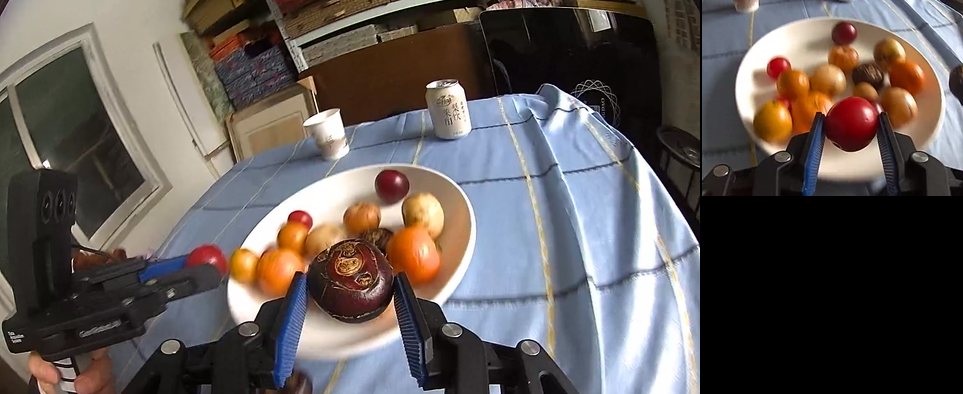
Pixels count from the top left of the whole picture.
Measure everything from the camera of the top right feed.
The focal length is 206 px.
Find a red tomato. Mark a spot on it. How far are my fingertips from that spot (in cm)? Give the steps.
Where the fingertips would meet: at (850, 121), depth ≈ 13.1 cm
Red tomato: at (852, 127), depth ≈ 10.7 cm
Forward = object depth - fingertip depth = 10.7 - 13.1 = -2.4 cm
Right of the fingertips ≈ 0.1 cm
Down from the fingertips ≈ -0.3 cm
Total distance = √(forward² + right² + down²) = √((-2.4)² + 0.1² + (-0.3)²) = 2.4 cm
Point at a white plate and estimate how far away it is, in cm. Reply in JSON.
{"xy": [934, 82], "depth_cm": 25.8}
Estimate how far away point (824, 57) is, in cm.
30.3
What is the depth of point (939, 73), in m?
0.33
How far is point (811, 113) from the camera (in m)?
0.18
